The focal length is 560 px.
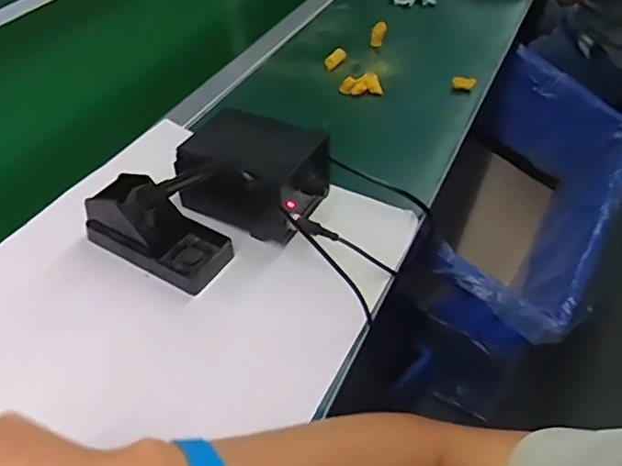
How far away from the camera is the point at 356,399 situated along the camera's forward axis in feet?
3.755

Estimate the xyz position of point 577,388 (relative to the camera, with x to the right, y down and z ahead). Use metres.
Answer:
(0.494, 0.289, 1.038)

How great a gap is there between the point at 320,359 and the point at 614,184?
70.1 cm

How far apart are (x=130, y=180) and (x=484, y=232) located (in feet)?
3.549

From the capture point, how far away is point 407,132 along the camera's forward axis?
3.026 feet

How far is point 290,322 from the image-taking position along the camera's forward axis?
25.59 inches

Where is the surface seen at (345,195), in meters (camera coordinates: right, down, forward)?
(0.043, -0.045, 0.682)

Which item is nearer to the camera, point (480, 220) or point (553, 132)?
point (553, 132)

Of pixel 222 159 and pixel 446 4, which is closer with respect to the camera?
pixel 222 159

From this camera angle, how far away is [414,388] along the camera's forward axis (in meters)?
1.113

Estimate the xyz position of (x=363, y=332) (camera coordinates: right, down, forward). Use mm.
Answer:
(52, 98, 551)

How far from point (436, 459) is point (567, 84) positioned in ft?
2.772

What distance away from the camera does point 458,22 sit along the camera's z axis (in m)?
1.066

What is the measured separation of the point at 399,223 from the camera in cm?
66.2

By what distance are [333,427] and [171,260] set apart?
0.289 m

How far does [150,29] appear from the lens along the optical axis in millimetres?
1751

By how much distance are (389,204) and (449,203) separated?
0.831 m

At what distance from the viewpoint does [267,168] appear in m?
0.585

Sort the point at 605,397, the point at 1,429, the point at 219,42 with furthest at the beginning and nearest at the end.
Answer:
the point at 219,42, the point at 605,397, the point at 1,429

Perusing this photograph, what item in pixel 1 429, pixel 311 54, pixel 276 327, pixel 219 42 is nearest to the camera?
pixel 1 429

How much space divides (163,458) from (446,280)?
2.249 ft

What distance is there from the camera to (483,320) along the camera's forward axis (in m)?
0.975
